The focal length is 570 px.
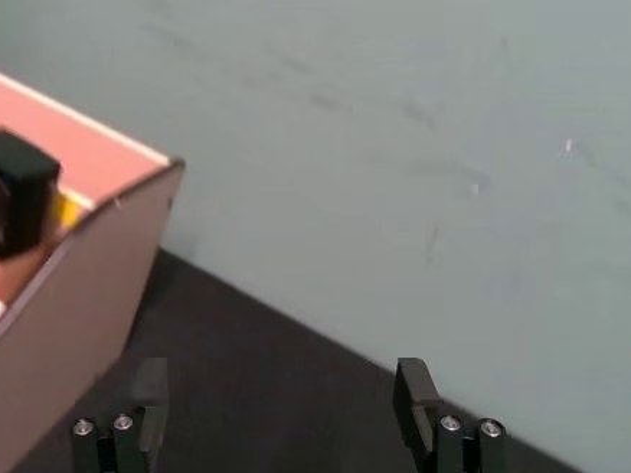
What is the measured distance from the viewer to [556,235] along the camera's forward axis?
0.397 metres

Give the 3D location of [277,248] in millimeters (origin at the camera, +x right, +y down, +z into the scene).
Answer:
(-31, 9, 451)

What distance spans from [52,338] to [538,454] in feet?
1.153

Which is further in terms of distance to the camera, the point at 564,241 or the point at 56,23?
the point at 56,23

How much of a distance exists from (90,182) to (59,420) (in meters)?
0.127

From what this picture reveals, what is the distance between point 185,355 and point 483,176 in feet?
0.755

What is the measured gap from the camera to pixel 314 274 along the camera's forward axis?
0.451 metres

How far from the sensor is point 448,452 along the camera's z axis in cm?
13.7

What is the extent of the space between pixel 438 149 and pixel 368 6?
0.106 meters

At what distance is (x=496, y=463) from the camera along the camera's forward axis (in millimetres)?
134

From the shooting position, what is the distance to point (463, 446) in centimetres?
14.2

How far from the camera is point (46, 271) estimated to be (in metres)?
0.199

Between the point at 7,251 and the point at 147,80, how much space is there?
0.805 ft

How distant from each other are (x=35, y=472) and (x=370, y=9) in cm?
32.9

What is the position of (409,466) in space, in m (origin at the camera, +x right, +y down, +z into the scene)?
(0.057, 0.142, 0.369)

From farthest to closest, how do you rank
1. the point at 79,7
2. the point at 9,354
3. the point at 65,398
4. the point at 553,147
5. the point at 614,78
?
1. the point at 79,7
2. the point at 553,147
3. the point at 614,78
4. the point at 65,398
5. the point at 9,354

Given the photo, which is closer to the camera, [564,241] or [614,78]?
[614,78]

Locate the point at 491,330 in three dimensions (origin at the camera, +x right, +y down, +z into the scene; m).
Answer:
(0.127, 0.068, 0.433)

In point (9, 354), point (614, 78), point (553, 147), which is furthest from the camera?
point (553, 147)

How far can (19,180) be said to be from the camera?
19.9 centimetres

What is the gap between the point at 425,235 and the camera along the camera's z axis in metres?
0.418

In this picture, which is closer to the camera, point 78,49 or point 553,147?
point 553,147

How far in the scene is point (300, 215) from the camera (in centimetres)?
43.6
